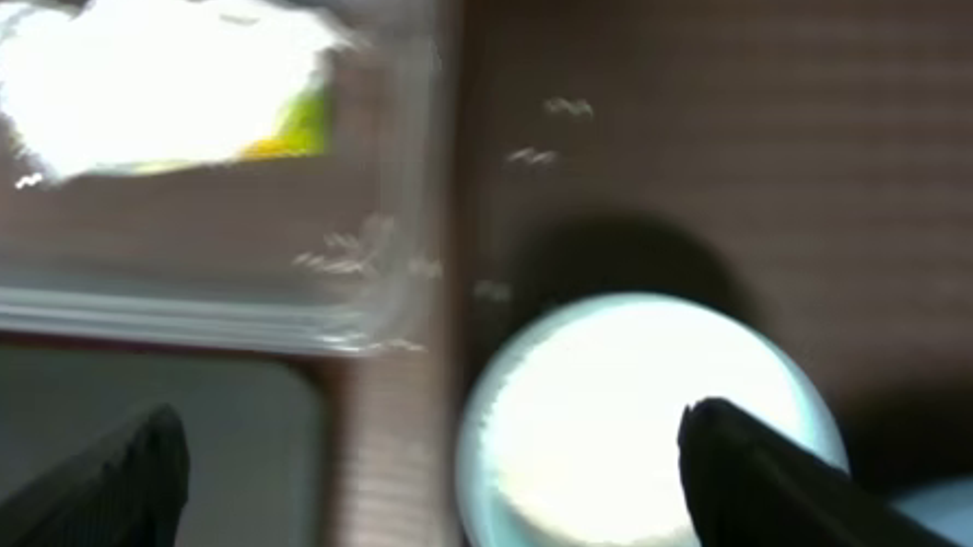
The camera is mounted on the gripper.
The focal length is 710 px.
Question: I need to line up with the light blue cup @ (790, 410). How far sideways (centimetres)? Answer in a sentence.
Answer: The lateral offset of the light blue cup @ (790, 410) from the gripper fingertips is 12.0 centimetres right.

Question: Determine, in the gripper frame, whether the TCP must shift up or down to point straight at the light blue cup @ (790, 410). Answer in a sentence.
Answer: In the gripper's own frame, pointing straight at the light blue cup @ (790, 410) requires the gripper to move down.

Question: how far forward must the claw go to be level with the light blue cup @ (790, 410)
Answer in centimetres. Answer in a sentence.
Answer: Only counting the approach direction, the light blue cup @ (790, 410) is forward of the fingertip plane by 10.9 centimetres.

